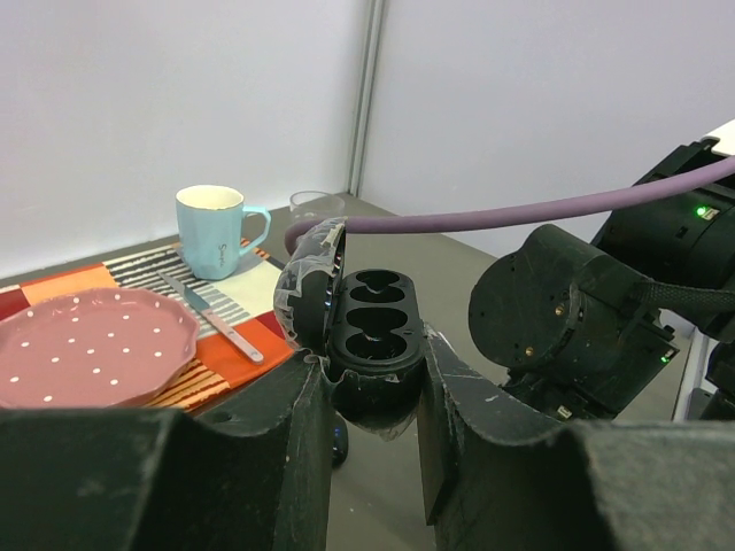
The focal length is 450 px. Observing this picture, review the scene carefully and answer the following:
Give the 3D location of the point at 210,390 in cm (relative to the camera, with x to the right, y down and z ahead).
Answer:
(-15.6, 11.0, 42.8)

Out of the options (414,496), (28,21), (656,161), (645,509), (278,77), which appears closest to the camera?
(645,509)

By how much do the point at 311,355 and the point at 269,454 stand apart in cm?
5.9

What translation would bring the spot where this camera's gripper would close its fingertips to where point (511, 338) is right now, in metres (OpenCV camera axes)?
(0.063, 0.009, 0.058)

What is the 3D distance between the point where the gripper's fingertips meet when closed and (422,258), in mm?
626

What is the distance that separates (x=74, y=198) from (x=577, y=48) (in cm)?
77.4

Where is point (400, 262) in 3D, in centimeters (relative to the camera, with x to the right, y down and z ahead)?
(4.5, -2.3, 74.8)

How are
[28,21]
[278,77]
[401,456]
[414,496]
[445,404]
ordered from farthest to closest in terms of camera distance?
[278,77], [28,21], [401,456], [414,496], [445,404]

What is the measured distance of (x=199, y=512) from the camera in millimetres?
40

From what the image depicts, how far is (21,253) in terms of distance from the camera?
0.584m

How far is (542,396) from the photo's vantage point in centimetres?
25.2

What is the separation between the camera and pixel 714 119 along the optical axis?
0.614m

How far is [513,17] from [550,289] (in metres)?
0.711

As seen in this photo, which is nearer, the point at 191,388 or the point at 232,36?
the point at 191,388

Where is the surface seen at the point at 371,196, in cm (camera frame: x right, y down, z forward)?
(-0.4, -18.6, 105.0)

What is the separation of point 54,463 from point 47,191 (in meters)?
0.692

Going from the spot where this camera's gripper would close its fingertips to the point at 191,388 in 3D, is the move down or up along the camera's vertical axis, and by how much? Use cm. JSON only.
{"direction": "down", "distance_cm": 8.9}

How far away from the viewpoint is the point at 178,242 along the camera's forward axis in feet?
2.172

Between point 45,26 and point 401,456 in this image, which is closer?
point 401,456

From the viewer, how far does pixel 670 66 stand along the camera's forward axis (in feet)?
2.059

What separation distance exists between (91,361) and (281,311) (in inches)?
16.46

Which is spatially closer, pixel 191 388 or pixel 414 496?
pixel 414 496

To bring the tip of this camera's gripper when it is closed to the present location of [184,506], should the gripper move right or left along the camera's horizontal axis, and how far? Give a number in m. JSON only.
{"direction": "left", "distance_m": 0.017}

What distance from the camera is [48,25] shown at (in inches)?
20.22

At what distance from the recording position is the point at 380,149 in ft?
3.256

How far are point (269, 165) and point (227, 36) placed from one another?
23.4cm

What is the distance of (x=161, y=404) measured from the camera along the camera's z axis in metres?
0.407
